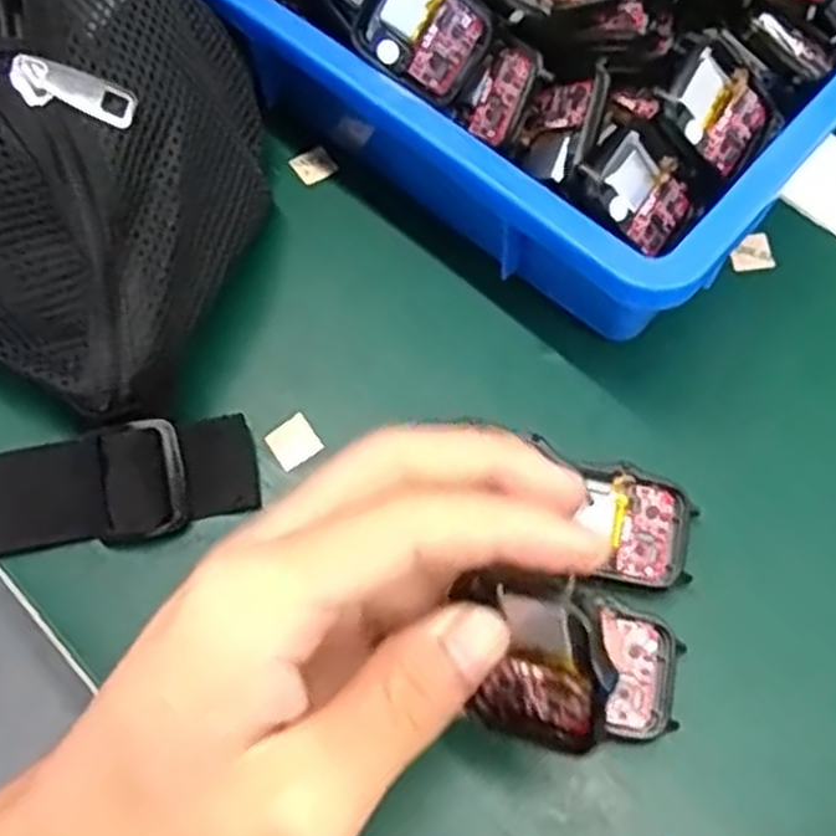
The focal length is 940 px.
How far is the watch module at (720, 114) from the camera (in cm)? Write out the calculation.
Edges: (680, 65), (762, 141)
True span ≈ 3.7 cm
Apparent span = √((762 - 680)² + (141 - 65)²) = 112 px
Distance from the camera = focal length · true span / apparent span = 940 · 3.7 / 112 = 31.1 cm
